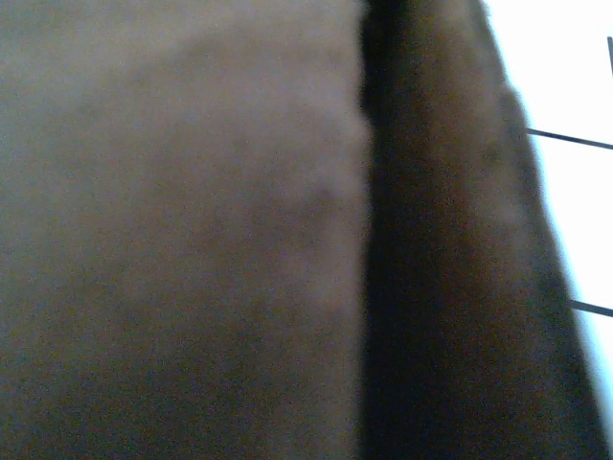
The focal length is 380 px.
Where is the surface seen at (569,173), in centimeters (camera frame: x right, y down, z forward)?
(14.2, -3.2, 20.2)

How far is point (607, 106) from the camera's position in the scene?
22.3 cm

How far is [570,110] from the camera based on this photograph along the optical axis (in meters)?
0.22

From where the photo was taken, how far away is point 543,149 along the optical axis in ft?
0.69

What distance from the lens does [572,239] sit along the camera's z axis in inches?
7.32

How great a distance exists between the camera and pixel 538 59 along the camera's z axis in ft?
0.78

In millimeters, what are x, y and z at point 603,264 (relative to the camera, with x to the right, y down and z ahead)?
(144, 14, 181)

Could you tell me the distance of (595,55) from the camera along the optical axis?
0.793 ft

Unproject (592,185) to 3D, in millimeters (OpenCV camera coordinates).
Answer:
(153, -26, 200)

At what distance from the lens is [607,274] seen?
0.18m

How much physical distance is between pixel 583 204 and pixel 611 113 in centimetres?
7.1

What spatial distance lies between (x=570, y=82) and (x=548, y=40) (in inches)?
1.48

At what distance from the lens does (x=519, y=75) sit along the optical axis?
0.23m

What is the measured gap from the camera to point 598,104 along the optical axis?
8.80 inches
